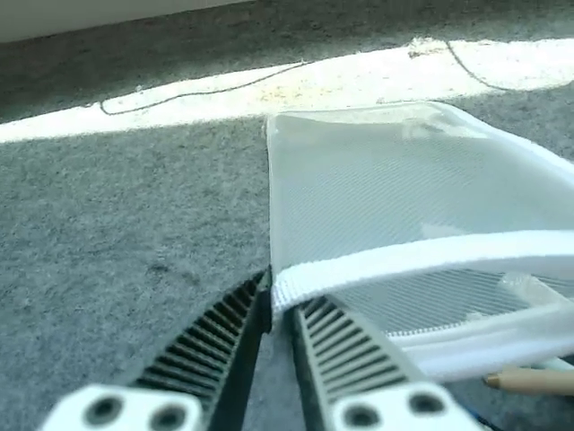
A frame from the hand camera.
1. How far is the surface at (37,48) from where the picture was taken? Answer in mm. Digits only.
446
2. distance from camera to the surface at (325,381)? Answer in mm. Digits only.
85
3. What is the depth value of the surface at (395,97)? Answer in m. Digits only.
0.318
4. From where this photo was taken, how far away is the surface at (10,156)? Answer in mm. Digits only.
348
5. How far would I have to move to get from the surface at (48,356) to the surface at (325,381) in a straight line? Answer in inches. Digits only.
8.6
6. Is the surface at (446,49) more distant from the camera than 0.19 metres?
yes
